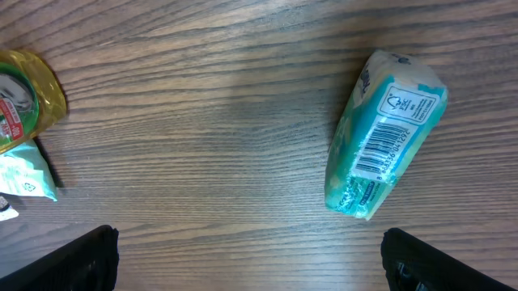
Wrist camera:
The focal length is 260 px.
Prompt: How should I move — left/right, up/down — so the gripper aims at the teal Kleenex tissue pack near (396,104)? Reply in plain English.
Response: Depth aside, aligning with the teal Kleenex tissue pack near (396,104) needs a move of 5.3 cm right and 4.4 cm up.

